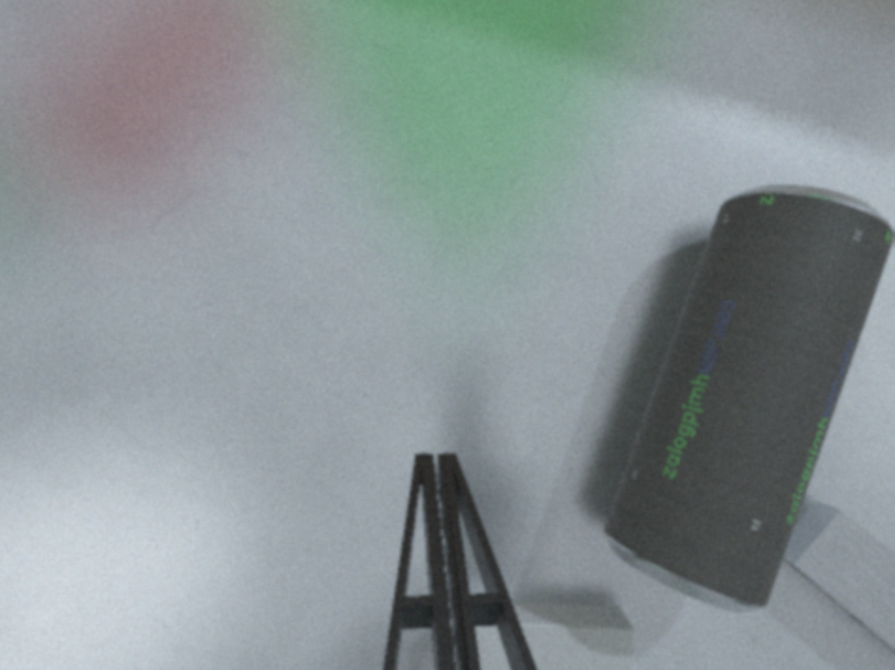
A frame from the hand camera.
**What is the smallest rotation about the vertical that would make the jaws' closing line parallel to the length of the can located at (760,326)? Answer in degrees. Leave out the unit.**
69

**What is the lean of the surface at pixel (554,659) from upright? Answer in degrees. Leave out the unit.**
90

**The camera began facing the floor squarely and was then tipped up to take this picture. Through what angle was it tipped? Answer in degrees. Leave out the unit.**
4

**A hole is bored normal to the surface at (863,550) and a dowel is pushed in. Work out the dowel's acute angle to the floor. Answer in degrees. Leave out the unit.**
90

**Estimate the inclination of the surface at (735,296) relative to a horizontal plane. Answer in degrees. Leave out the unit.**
47

